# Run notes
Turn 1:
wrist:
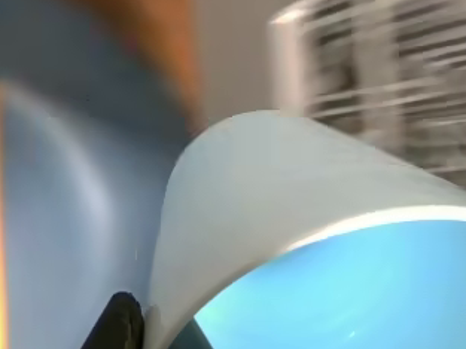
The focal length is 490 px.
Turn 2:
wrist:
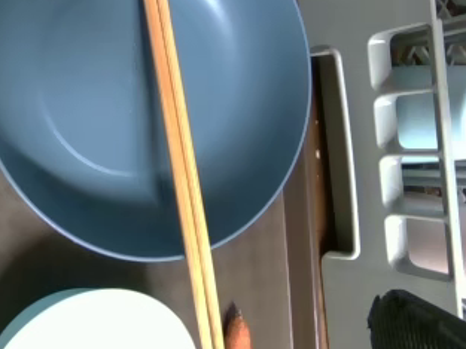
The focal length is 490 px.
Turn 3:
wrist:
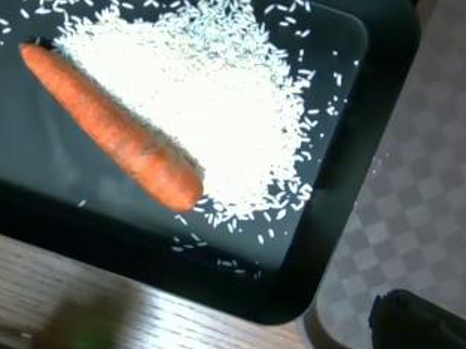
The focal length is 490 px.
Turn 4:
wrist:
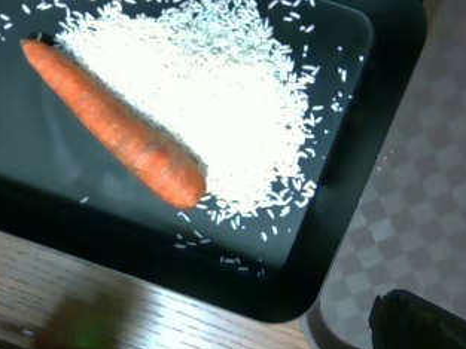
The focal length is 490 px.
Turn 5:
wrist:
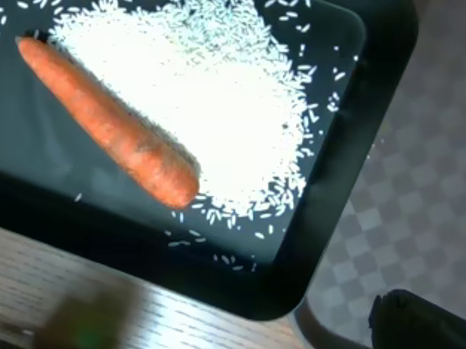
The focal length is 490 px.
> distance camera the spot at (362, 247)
12.0 inches
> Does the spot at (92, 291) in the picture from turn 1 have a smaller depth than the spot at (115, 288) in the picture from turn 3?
Yes
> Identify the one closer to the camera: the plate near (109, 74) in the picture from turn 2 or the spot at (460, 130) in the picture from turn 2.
The plate near (109, 74) in the picture from turn 2
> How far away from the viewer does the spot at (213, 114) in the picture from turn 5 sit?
11.2 inches
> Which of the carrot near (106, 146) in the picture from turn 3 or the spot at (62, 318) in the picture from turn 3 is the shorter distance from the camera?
The carrot near (106, 146) in the picture from turn 3
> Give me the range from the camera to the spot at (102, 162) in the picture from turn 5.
11.2 inches
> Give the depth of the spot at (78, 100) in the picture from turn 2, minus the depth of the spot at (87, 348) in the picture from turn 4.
-1.6 inches
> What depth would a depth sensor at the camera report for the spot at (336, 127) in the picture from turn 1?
8.9 inches
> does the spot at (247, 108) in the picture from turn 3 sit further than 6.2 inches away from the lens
Yes
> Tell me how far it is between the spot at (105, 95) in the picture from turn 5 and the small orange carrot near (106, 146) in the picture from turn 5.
1.2 inches
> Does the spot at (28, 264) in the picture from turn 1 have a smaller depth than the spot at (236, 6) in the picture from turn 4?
Yes
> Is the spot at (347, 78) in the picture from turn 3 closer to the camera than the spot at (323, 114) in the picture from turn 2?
Yes
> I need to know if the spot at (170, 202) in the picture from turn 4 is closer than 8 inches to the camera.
No
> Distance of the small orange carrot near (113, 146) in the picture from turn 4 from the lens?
10.4 inches
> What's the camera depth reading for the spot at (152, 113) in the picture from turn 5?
11.1 inches
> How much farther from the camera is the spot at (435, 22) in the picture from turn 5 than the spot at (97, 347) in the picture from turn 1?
8.4 inches
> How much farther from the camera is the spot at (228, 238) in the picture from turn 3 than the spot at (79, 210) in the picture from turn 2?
1.8 inches
